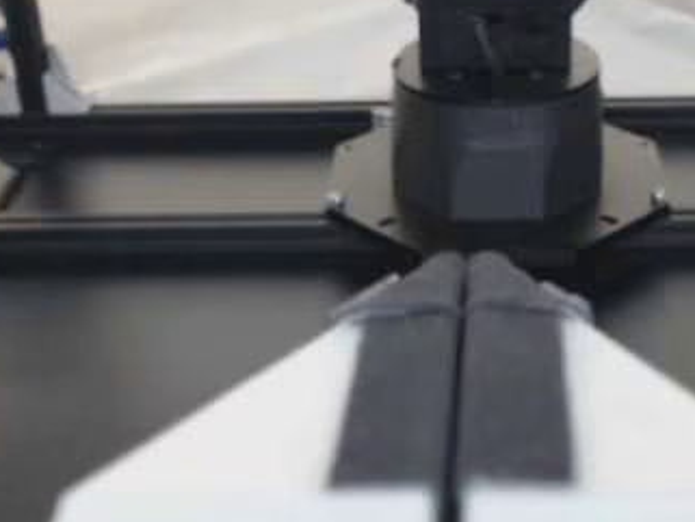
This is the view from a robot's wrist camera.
Query: Estimate how far the spot at x=260, y=61 lies from the spot at x=239, y=118 in the physical scene. Roughly is fine.
Result: Around 8 cm, point to point.
Query: Give the 3D distance separating the spot at x=293, y=206 and the spot at x=564, y=202. Roughly is fine.
Result: Estimated: 19 cm.
Query: At what distance from the camera does the spot at x=589, y=137 appear? Roughly is fine.
Result: The spot at x=589, y=137 sits about 76 cm away.
Query: Roughly how far is the spot at x=195, y=204 from the spot at x=438, y=98 in the actual scene? Roughly is fine.
Result: Looks like 20 cm.
Query: How far off is the spot at x=293, y=206 from whoever took this picture? Roughly is fine.
Result: Around 86 cm.
Query: Is the spot at x=564, y=202 in excess of 100 cm from the lens?
Result: nope
Query: please estimate depth for the spot at x=260, y=61
Roughly is fine.
Result: 102 cm, roughly.
